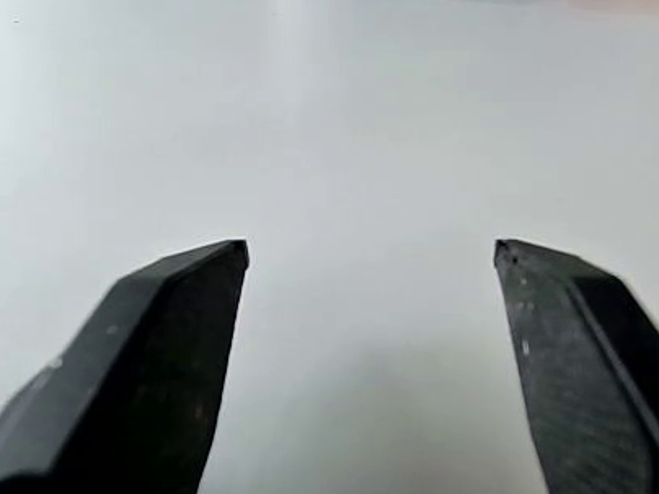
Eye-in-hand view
Prompt: Which sits in front relative to the camera, the point at (5, 341) or the point at (467, 206)?
A. the point at (467, 206) B. the point at (5, 341)
Response: B

Prompt: What depth does the camera see the point at (377, 431) at?
A. 4 inches B. 6 inches C. 9 inches
Response: A

Prompt: Depth ordering question: the point at (447, 396) in front of the point at (436, 238) relative to the camera?
A. No B. Yes
Response: B

Prompt: need distance the point at (359, 356) to the point at (467, 206)
A. 2 inches B. 3 inches
Response: B

Prompt: Does the point at (327, 209) appear closer to the camera than the point at (359, 356) in this picture?
A. Yes B. No
Response: B

Prompt: What distance separates the point at (327, 209) from the point at (377, 431)?
A. 6 inches B. 3 inches
Response: B

Prompt: From the point at (447, 396), how far is the point at (5, 341)?
A. 9 inches B. 6 inches C. 4 inches
Response: C

